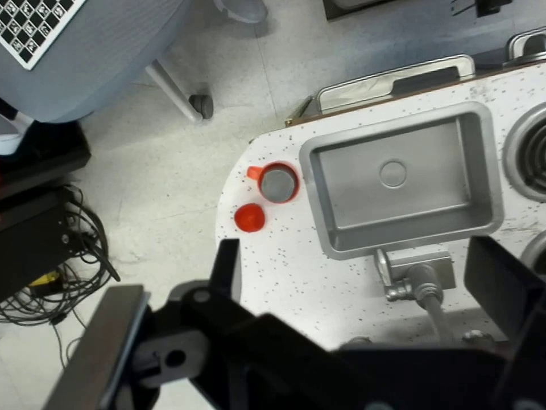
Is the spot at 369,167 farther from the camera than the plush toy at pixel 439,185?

There isn't a plush toy in this view.

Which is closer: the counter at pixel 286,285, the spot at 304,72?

The counter at pixel 286,285

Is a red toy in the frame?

Yes

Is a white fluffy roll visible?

No

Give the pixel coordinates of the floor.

172,183

